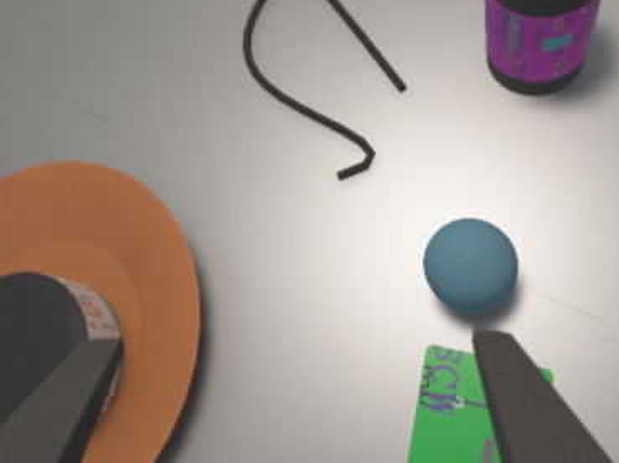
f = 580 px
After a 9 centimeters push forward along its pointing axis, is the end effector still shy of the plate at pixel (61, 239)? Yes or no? yes
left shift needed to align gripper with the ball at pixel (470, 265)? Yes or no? no
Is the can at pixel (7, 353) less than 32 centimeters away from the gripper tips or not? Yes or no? yes
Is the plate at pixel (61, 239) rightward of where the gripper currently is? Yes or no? no
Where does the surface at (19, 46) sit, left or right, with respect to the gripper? Left, judging by the image.
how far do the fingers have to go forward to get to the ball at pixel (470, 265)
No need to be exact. 9 centimeters.
